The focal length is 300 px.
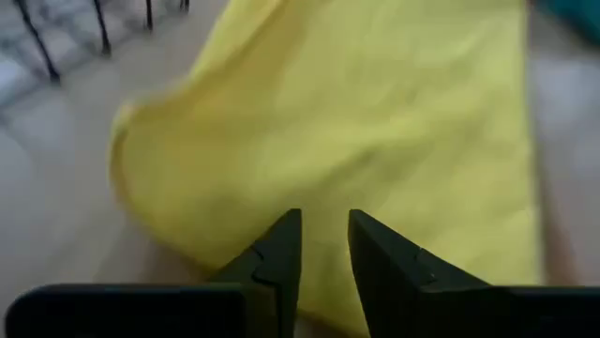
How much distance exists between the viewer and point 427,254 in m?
0.071

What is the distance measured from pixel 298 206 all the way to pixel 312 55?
9.0 centimetres

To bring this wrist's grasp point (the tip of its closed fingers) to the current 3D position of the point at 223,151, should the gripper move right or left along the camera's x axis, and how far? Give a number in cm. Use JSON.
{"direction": "left", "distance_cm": 4.2}

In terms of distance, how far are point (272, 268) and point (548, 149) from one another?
0.658 feet

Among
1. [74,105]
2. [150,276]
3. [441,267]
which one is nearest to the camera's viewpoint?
[441,267]

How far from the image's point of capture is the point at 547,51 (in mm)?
245

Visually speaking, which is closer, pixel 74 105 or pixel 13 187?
pixel 13 187

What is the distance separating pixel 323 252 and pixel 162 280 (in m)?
0.057

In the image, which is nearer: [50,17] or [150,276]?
[150,276]

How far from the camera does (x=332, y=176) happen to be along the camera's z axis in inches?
5.06

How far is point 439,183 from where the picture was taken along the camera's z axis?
0.472 feet

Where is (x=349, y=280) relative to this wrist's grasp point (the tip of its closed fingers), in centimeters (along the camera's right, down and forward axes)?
(0.7, 2.1, 0.2)

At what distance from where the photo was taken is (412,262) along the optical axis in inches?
2.63

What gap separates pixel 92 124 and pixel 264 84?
0.076 metres

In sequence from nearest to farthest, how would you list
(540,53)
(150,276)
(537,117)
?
(150,276), (537,117), (540,53)

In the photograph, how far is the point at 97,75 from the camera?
5.27 inches

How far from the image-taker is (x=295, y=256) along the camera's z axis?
81 millimetres

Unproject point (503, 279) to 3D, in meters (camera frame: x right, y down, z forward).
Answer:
(0.087, 0.046, 0.130)

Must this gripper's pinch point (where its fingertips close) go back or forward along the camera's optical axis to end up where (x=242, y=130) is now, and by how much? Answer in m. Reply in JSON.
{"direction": "forward", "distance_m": 0.022}

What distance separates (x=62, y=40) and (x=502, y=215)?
0.222 m

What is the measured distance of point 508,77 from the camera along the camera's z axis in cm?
20.4

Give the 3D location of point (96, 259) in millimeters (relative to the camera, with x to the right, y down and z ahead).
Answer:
(-68, 29, 99)

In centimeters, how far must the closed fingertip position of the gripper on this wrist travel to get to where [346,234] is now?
1.4

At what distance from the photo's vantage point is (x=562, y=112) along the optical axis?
20.7cm

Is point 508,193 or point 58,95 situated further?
point 508,193

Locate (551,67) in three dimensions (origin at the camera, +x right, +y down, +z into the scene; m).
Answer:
(0.194, -0.082, 0.234)

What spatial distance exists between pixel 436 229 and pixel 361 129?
0.057 m
